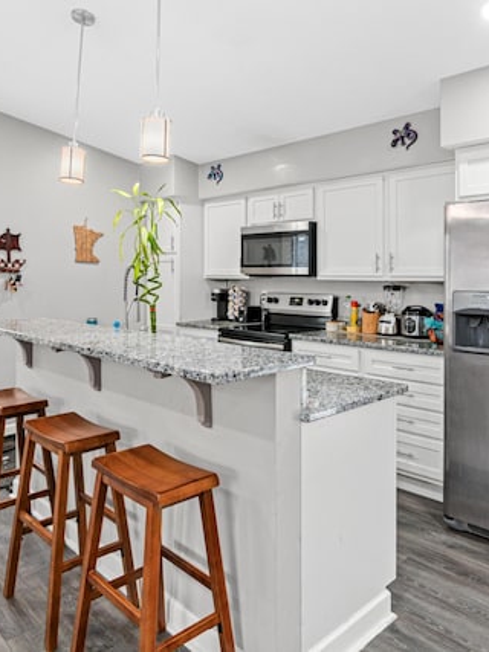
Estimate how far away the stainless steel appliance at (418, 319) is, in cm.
385.0
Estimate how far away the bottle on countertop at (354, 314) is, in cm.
419.3
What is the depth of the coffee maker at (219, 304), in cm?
534.4
